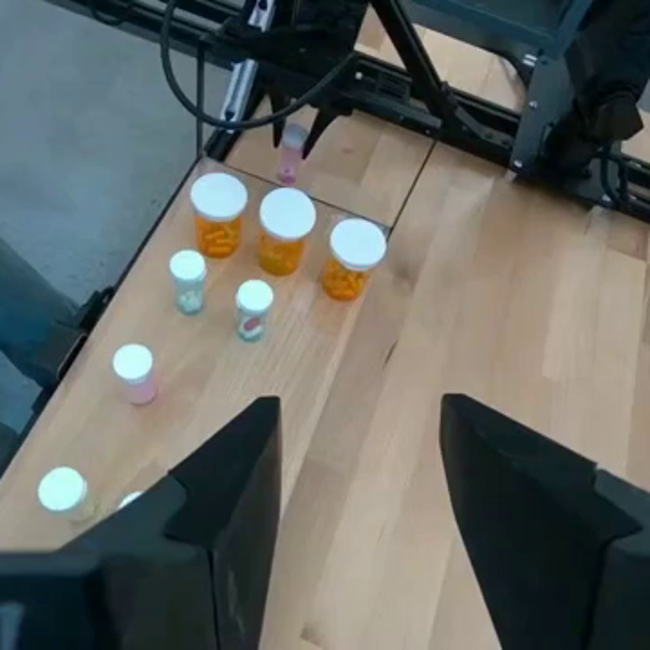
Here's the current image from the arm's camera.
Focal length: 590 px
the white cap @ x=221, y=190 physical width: 4 centimetres
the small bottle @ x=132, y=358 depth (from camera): 40 centimetres
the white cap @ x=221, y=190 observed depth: 48 centimetres
